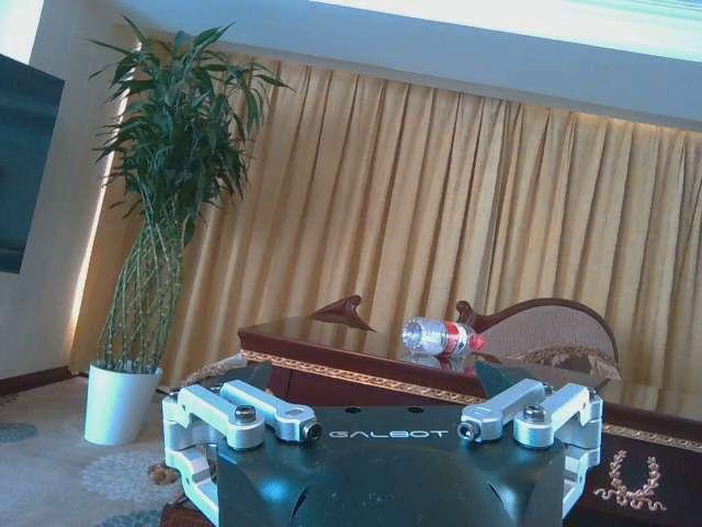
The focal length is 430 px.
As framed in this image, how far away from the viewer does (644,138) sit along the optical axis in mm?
2786

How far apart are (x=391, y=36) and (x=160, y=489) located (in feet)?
7.780

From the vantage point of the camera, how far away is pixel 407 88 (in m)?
2.837

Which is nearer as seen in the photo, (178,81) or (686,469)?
(686,469)

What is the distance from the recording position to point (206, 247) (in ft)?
9.053

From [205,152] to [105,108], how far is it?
109.1cm

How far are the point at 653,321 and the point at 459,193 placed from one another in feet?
4.713

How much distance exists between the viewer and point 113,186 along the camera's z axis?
2787mm

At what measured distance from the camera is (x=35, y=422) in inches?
82.28

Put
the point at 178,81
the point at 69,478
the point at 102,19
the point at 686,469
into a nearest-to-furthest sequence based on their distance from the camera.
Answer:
1. the point at 686,469
2. the point at 69,478
3. the point at 178,81
4. the point at 102,19

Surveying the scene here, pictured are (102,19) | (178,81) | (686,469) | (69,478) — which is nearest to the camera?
(686,469)

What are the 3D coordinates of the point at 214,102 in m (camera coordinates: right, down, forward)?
(-0.719, -0.866, 2.249)

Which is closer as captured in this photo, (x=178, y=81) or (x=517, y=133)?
(x=178, y=81)

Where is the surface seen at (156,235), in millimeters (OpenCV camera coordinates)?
(-957, -162, 2106)

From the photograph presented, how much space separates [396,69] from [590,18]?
104.3 centimetres

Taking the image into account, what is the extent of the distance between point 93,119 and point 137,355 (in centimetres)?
148.3

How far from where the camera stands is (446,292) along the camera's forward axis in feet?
8.812

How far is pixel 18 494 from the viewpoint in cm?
151.8

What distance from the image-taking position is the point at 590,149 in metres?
2.797

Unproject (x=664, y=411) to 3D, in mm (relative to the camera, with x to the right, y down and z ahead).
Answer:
(454, 207, 623)

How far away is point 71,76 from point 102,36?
0.350 m

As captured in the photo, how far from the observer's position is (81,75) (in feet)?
8.040

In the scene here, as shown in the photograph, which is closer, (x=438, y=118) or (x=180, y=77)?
(x=180, y=77)
